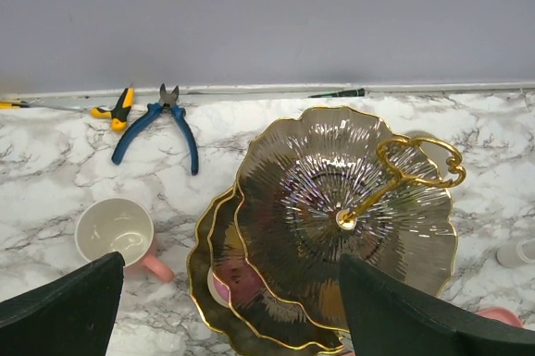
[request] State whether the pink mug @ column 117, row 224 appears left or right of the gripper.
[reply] Easy: left.
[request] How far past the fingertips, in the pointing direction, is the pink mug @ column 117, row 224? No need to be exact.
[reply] Roughly 0.19 m ahead of the tips.
